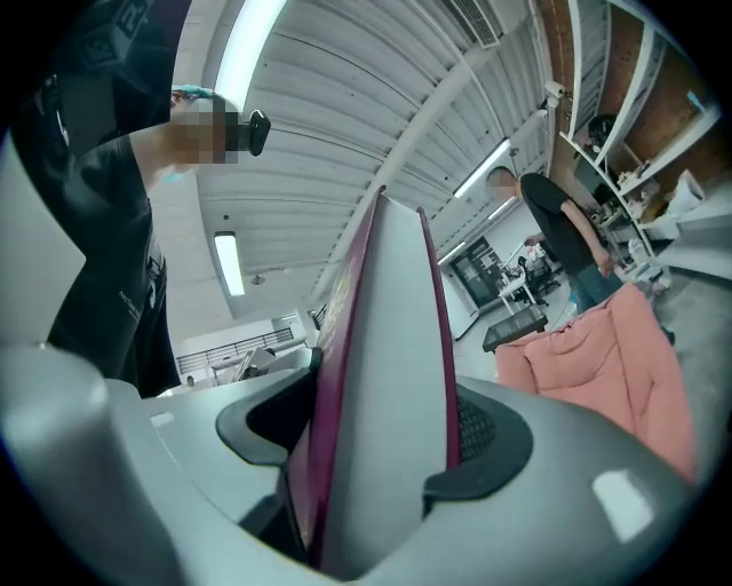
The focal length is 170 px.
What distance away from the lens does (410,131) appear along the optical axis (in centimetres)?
144.3

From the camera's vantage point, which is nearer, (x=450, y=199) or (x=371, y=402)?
(x=371, y=402)

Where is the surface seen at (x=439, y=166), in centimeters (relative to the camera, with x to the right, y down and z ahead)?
(109.8, -188.6, 222.7)

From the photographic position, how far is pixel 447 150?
6.451ft

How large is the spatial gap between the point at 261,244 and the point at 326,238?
0.99m

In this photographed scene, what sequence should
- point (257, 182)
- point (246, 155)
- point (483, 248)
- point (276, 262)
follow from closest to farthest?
point (246, 155) → point (257, 182) → point (276, 262) → point (483, 248)

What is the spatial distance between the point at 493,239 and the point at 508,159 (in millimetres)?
2873

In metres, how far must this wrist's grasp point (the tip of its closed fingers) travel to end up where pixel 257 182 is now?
1.97

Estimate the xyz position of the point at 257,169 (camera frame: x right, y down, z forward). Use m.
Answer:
(-1.018, -1.102, 1.253)

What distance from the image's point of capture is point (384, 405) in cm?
6.9

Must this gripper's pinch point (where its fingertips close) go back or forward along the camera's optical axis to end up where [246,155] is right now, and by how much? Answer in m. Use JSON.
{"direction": "forward", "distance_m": 0.969}

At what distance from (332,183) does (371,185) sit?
51.9 cm

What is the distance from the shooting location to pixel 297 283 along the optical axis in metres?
3.43

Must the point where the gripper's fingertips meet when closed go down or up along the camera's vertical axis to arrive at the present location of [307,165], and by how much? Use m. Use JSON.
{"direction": "up", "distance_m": 1.296}

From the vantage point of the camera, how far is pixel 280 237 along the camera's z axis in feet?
7.10

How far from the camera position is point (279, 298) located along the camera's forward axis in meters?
3.52

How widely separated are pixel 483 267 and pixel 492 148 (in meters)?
3.77

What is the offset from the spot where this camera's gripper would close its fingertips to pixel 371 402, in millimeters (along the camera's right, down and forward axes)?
(8, -3, -37)

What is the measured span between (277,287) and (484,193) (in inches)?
205.53

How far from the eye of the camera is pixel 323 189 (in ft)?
6.01

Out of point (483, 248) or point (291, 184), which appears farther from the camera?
point (483, 248)

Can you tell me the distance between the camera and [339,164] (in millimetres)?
1619

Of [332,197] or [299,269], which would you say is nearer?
[332,197]

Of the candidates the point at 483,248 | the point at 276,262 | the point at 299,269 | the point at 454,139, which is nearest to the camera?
the point at 454,139

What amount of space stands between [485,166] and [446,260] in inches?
145.84

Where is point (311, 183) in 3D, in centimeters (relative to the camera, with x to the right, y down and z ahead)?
(-62.3, -116.4, 169.1)

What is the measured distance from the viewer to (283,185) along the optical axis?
5.064 ft
